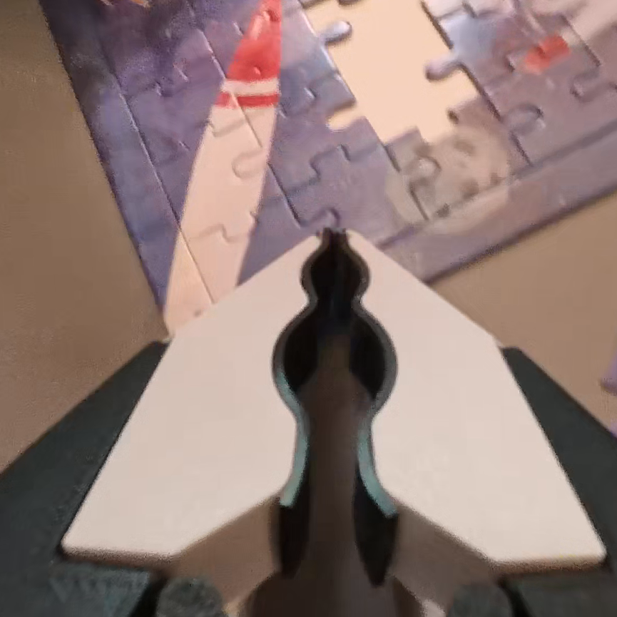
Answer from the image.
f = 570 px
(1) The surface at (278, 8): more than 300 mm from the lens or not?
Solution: no
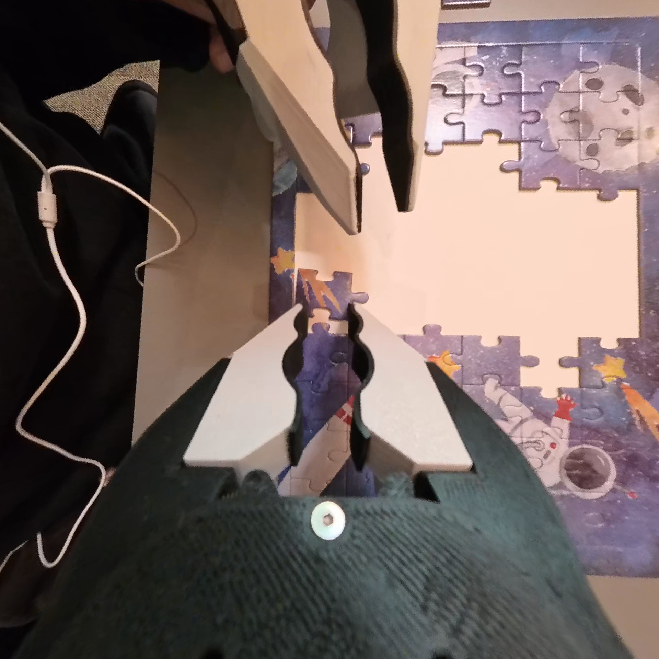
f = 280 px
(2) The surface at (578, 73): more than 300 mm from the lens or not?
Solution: no
